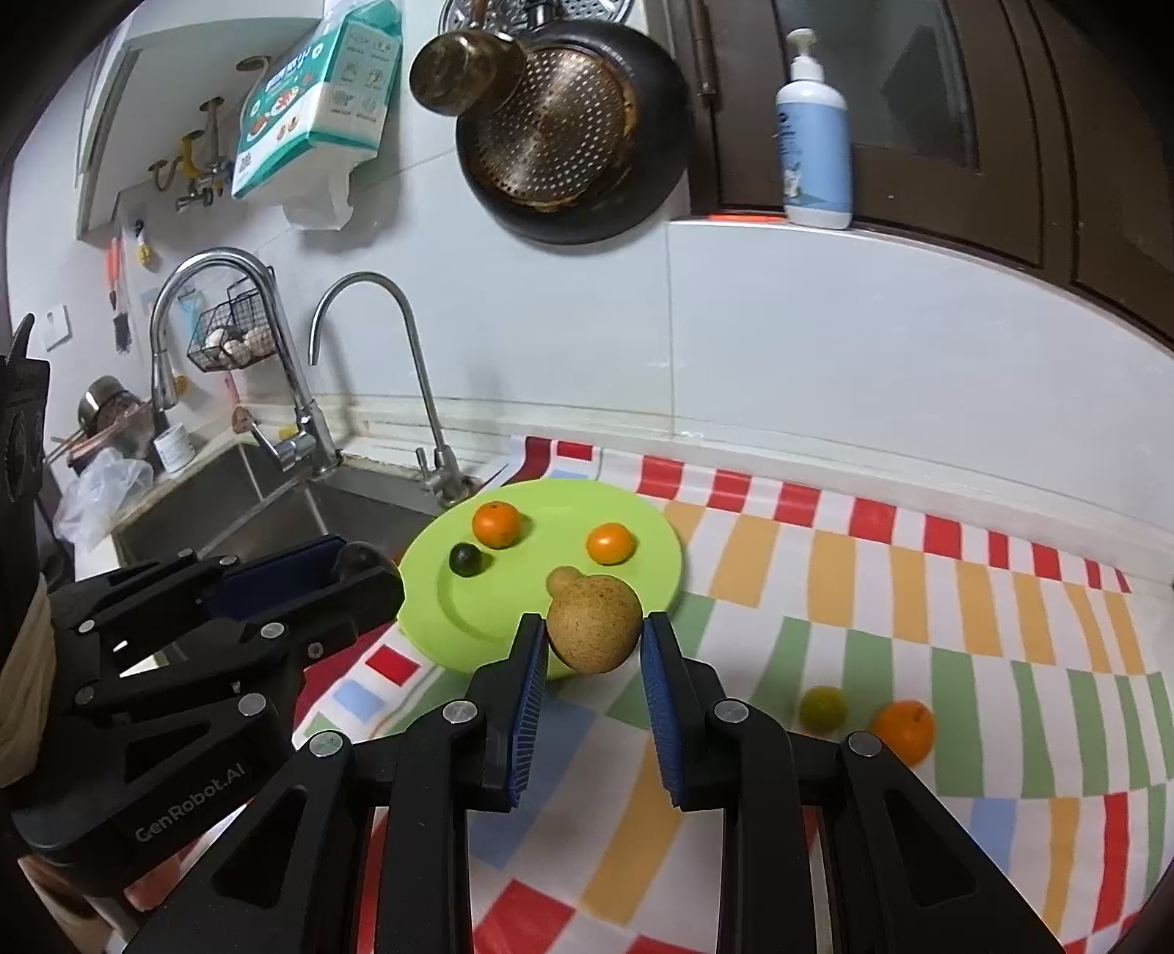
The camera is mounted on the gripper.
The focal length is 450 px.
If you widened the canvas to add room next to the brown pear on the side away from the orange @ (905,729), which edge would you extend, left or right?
left

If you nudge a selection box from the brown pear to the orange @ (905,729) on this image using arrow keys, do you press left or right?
right

